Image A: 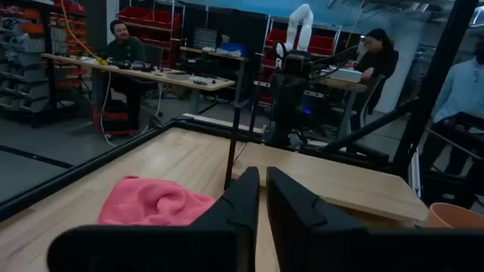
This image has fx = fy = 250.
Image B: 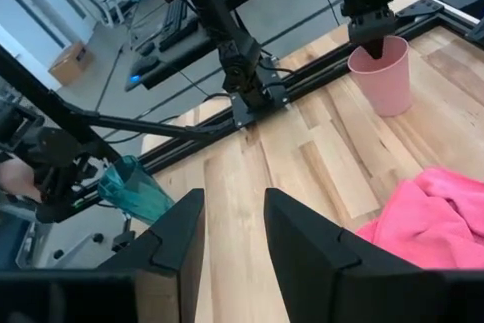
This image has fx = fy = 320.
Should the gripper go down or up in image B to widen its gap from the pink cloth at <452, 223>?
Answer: Up.
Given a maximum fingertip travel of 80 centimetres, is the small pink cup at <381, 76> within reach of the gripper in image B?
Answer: Yes.
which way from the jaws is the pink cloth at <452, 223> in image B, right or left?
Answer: Right.
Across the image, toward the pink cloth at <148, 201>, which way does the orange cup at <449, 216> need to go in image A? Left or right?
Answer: Left.
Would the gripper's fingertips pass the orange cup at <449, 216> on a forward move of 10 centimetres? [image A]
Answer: No.
